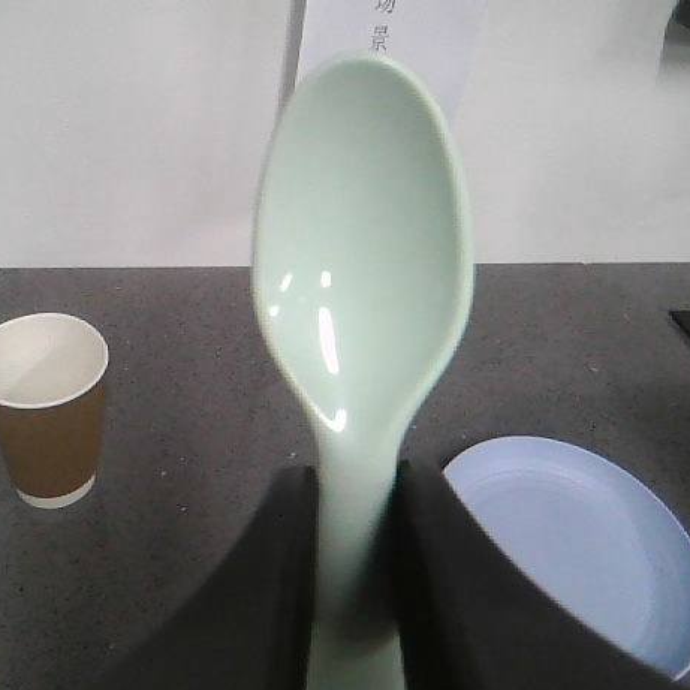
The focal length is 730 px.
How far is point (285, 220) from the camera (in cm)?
13.2
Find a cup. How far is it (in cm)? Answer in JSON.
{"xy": [36, 365], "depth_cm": 54.3}
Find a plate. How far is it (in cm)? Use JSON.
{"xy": [575, 523], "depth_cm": 61.6}
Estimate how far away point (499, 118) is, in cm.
77.0
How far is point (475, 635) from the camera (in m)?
0.071
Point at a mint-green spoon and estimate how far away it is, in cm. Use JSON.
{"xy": [362, 268], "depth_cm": 12.9}
